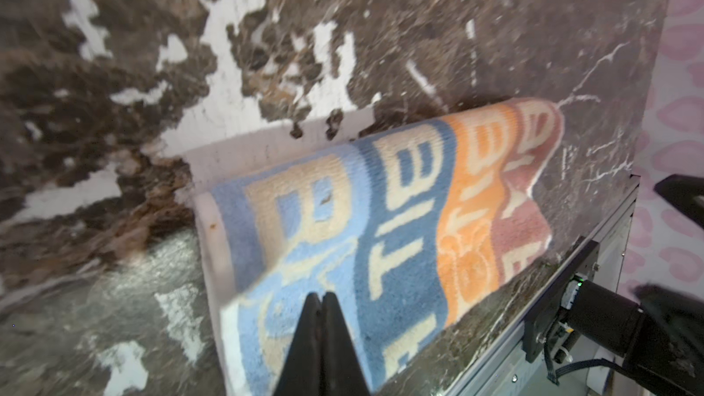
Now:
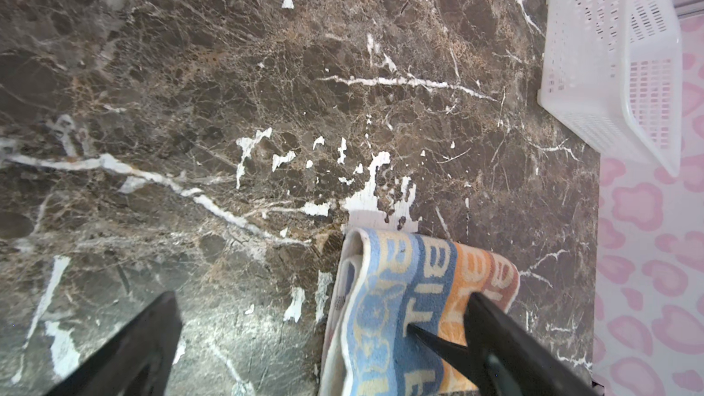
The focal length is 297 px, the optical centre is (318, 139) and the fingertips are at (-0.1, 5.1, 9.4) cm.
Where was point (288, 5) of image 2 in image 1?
out of view
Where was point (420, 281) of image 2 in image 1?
[384, 221]
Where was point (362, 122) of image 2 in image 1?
out of view
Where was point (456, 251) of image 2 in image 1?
[454, 135]
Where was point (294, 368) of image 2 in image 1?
out of view
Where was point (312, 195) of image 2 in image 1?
[39, 172]
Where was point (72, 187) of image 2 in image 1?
out of view
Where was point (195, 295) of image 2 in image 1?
out of view
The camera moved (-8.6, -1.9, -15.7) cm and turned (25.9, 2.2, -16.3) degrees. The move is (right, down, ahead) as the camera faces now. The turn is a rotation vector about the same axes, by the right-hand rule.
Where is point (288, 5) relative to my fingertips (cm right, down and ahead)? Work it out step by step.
Match in image 1: out of view, so can't triangulate
Depth by eye ≈ 22.5 cm
Right of the camera ≈ -2.2 cm
Down from the camera ≈ -9.5 cm
From the fingertips = (right, down, depth) - fingertips = (-2.2, -9.5, 22.5) - (-0.1, 5.1, 9.4) = (-2.1, -14.6, 13.1) cm
Between the fingers? no
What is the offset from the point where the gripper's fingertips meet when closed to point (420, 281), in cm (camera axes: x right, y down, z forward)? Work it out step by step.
Match in image 1: (384, 221)
Lens distortion: small
With the camera's turn undone = (384, 221) rotated by (-25.9, -2.2, 16.3) degrees = (334, 418)
Parallax in y = 418 - 281 = 137 px
Pixels from centre = 418 - 139 = 279 px
Depth = (focal length * move down - pixels from centre * move ahead) / parallax = (297 * (-1.9) - 279 * (-15.7)) / 137 = (-564.3 - (-4380.3)) / 137 = 3816 / 137 = 27.9 cm
Right of the camera ≈ 9.7 cm
Down from the camera ≈ 12.5 cm
From the fingertips = (right, down, depth) - fingertips = (9.7, 12.5, 27.9) - (-0.1, 5.1, 9.4) = (9.8, 7.4, 18.5) cm
Between the fingers? no
